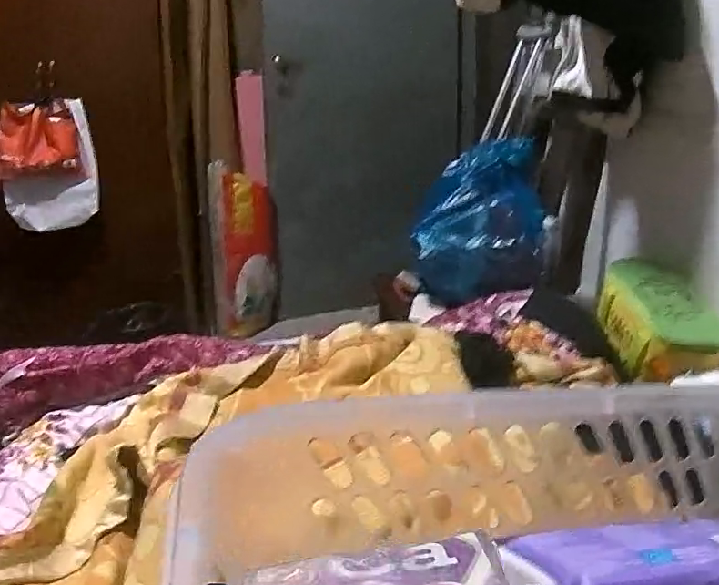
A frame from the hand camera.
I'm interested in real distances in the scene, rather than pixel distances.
d(point (96, 59), point (586, 148)) ... 1.5 meters.
depth gap point (10, 388) vs point (313, 508) ... 0.8 meters.
direct distance point (564, 527)–point (663, 94) ... 1.2 meters.
estimated 3D distance, point (10, 388) to point (313, 508) ... 1.0 meters.
point (564, 527) camera depth ... 0.3 meters.
